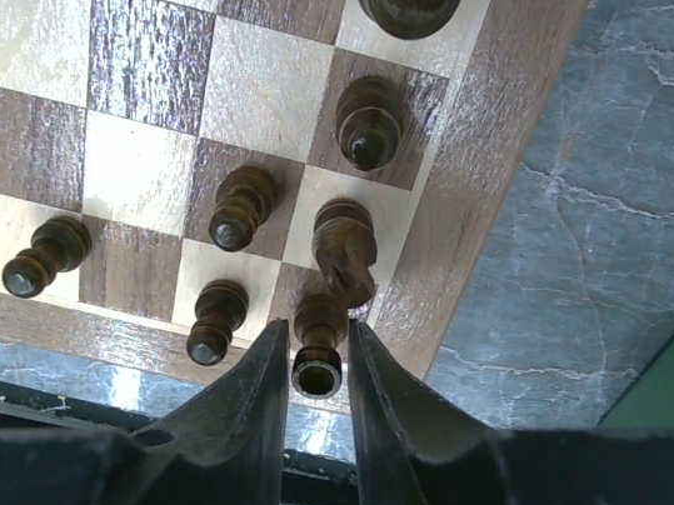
Operator: quick q: the point at (304, 435) farther from cam than the point at (527, 123)?
Robot: Yes
Operator: Distance from the point at (304, 435) to the point at (665, 276)?
Robot: 14.8 cm
Operator: distance from camera to the point at (383, 389)?
Robot: 9.5 cm
Operator: From the point at (120, 150), how far is the point at (383, 389)?
Robot: 9.9 cm
Operator: the camera and the point at (665, 276) less than 50 cm apart?
Robot: Yes
